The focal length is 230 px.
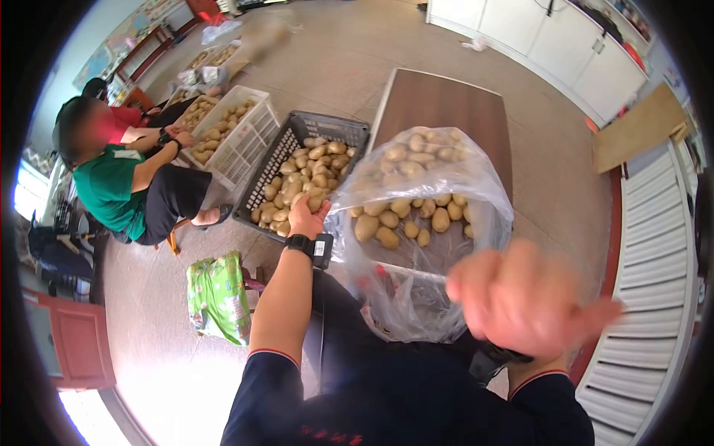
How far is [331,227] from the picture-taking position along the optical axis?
0.661m

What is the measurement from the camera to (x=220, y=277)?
691 millimetres

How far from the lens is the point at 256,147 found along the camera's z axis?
103.4 centimetres

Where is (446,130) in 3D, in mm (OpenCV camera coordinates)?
(263, -309, 655)

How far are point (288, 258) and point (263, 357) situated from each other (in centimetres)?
20.2

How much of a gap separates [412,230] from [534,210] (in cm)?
87.3

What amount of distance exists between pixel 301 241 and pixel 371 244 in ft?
0.890

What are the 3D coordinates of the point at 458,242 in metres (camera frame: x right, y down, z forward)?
(0.285, 0.047, 0.659)

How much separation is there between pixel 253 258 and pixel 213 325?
1.238 feet

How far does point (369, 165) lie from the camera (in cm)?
66.1

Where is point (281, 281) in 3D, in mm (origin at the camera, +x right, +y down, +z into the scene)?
(-152, 100, 390)

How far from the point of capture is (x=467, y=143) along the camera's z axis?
623 millimetres

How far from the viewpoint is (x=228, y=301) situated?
0.671 meters

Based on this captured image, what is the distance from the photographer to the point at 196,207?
2.628 ft

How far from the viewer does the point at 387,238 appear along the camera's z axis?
628 mm

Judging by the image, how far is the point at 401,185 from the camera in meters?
0.609
